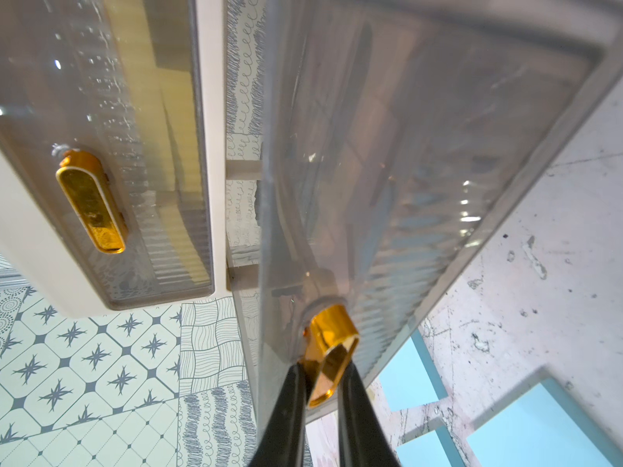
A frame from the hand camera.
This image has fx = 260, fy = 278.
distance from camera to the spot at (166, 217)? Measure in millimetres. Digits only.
131
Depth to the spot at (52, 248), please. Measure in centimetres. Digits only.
12.6
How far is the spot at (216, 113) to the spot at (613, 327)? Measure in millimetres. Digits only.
192
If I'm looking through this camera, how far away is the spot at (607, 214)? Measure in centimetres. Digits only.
11.3
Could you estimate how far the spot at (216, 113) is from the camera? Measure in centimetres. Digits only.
10.6
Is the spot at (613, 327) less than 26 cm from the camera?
Yep.
